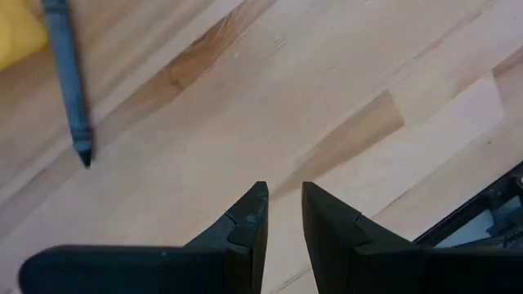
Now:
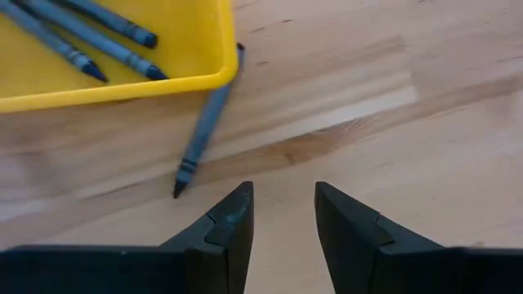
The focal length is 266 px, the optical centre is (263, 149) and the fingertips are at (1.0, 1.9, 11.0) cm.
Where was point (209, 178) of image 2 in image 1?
[109, 136]
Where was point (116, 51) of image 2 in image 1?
out of view
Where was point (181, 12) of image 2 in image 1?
out of view
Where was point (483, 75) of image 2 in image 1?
out of view
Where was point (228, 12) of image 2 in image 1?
out of view
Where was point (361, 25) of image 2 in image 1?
out of view
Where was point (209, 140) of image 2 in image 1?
[89, 99]
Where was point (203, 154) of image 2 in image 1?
[91, 116]
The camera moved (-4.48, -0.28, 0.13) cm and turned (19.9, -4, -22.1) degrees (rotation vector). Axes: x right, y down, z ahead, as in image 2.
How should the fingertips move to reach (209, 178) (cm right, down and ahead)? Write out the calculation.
Same point in image 1: (109, 136)
Lens distortion: small
With the camera's turn undone = (109, 136) rotated by (-19.9, 4, 22.1) degrees = (130, 174)
Disparity in x = 130 - 209 = -79 px
Pixels from centre = 130 - 263 = -133 px
Depth = (focal length * move right - pixels from centre * move ahead) / disparity = (266 * (-4.48) - (-133) * 0.13) / (-79) = (-1191.68 - (-17.29)) / (-79) = -1174.39 / (-79) = 14.9 cm
Right of the camera = (x - centre x) * depth / focal length = (209 - 263) * 14.9 / 266 = -3.0 cm
Down from the camera = (y - centre y) * depth / focal length = (178 - 149) * 14.9 / 266 = 1.6 cm
Offset = (right, down, depth) - fingertips = (-3.0, 1.6, 14.9) - (1.0, 1.9, 11.0) = (-4.0, -0.3, 3.9) cm
Is that point where the fingertips would close? no
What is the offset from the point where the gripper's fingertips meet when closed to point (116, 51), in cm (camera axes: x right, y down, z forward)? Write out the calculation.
Same point in image 1: out of view, so can't triangulate
Depth ~ 13.2 cm
Right of the camera = (x - centre x) * depth / focal length = (116 - 263) * 13.2 / 266 = -7.3 cm
Down from the camera = (y - centre y) * depth / focal length = (51 - 149) * 13.2 / 266 = -4.9 cm
Offset = (right, down, depth) - fingertips = (-7.3, -4.9, 13.2) - (1.0, 1.9, 11.0) = (-8.3, -6.8, 2.2) cm
Is that point where the fingertips would close? no
